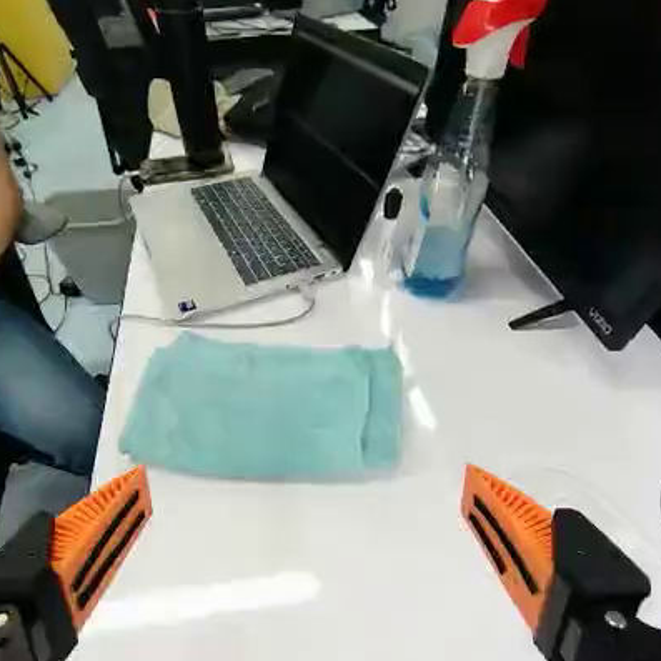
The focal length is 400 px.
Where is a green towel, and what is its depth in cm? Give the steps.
Location: (263, 410)
Opposite edges: (131, 400), (404, 418)
Apparent size = √((404 − 131)² + (418 − 400)²) = 274 px
Actual size ≈ 24.3 cm
Depth = focal length × actual size / apparent size = 400 × 24.3 / 274 = 35.5 cm
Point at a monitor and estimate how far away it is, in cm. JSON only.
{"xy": [650, 120], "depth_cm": 30.1}
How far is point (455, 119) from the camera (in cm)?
37.0
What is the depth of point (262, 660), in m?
0.251
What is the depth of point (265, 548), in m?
0.296
